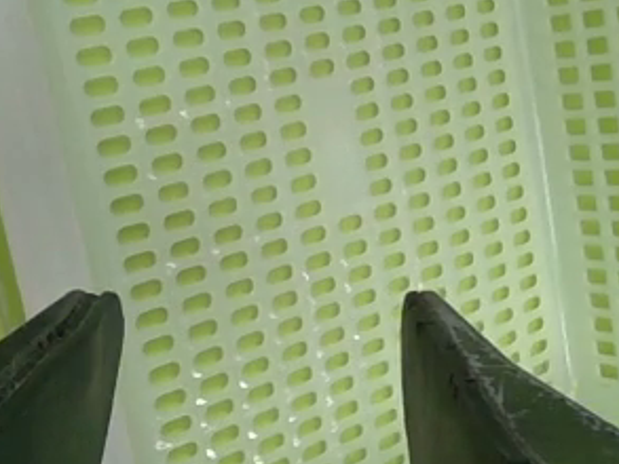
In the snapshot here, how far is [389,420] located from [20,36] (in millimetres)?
232

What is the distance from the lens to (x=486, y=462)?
3.48 inches

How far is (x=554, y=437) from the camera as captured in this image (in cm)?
8.8

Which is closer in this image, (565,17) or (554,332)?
(565,17)

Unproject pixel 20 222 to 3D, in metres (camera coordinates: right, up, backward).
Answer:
(-0.057, 0.002, -0.178)

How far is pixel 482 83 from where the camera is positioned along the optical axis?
0.362 meters

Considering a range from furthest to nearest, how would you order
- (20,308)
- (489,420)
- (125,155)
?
(125,155), (20,308), (489,420)

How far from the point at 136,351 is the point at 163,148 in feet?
0.215

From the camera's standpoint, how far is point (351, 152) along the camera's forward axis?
0.330m

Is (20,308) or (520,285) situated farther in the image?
(520,285)

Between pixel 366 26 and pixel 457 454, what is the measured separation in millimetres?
250

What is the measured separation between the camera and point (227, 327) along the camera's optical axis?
0.311 m

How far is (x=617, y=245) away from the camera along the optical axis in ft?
1.195

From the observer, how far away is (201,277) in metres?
0.304

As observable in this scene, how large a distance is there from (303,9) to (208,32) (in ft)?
0.137

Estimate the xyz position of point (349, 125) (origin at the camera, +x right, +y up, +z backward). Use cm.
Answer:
(1.4, 3.9, -32.9)

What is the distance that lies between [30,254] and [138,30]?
123mm

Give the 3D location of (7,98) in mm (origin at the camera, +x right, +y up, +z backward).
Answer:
(-58, 26, -173)

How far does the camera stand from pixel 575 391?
40.2 centimetres

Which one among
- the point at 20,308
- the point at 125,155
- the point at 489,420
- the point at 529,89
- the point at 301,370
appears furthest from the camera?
the point at 529,89

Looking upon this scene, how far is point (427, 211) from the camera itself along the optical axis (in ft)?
1.153

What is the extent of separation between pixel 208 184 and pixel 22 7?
13.4cm

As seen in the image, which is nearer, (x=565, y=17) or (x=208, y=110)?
(x=208, y=110)
